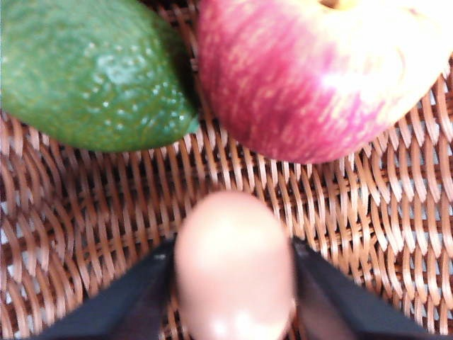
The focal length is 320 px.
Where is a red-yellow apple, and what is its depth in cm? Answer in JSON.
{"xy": [306, 78], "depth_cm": 7.2}
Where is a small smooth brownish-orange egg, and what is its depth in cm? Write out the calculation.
Position in the image: (233, 255)
Endpoints: (176, 268), (292, 264)
Span in the image = sqrt((292 - 176)**2 + (268 - 264)**2) = 116 px
True span ~ 3.8 cm
Depth = focal length * true span / span in the image = 320 * 3.8 / 116 = 10.5 cm
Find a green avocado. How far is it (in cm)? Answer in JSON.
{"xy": [96, 72], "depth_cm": 8.5}
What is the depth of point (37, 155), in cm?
12.4
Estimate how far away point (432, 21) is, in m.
0.073
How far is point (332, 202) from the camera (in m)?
0.144
